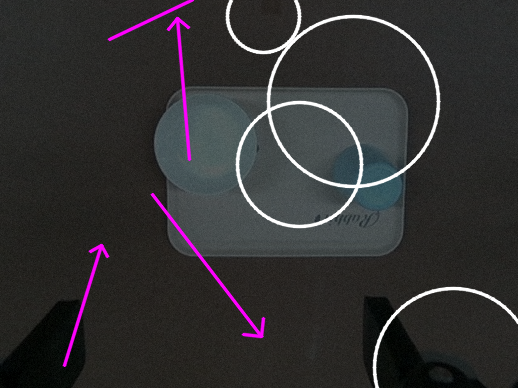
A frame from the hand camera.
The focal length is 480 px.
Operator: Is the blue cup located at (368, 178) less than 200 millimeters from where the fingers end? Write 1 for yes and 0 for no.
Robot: 0
